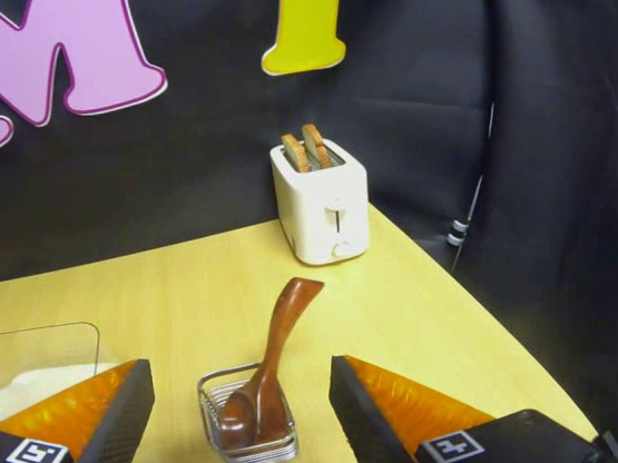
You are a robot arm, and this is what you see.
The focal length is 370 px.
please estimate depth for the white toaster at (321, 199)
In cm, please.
51.2 centimeters

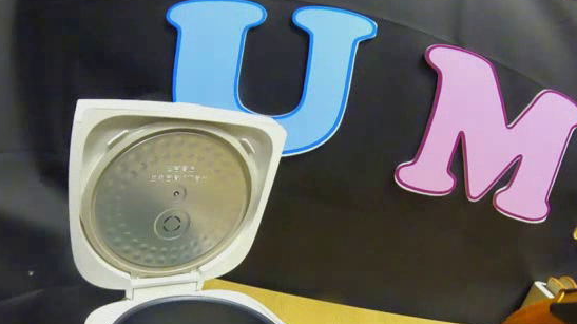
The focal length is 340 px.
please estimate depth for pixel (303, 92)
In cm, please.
54.3 centimeters

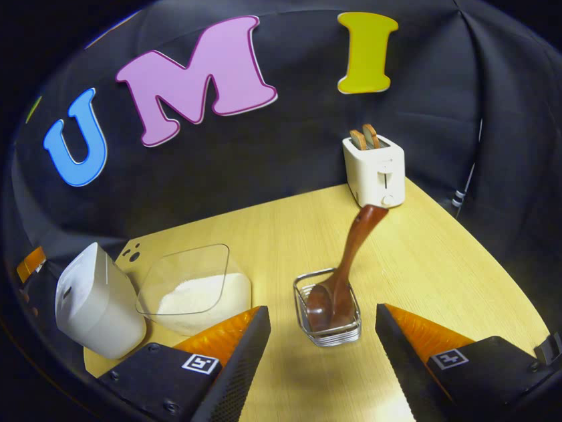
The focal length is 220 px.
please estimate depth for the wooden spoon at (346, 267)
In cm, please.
23.7 centimeters

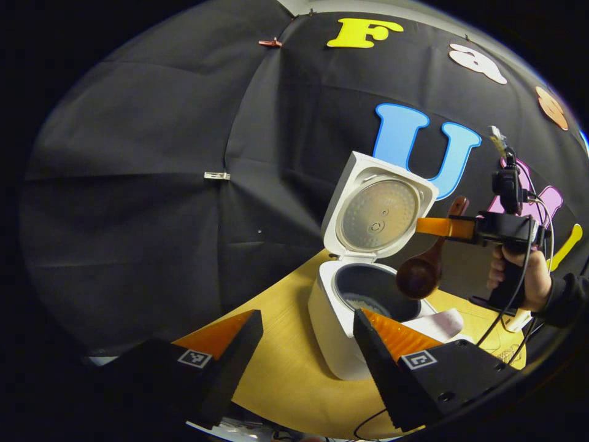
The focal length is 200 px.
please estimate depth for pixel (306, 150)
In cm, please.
66.1 centimeters

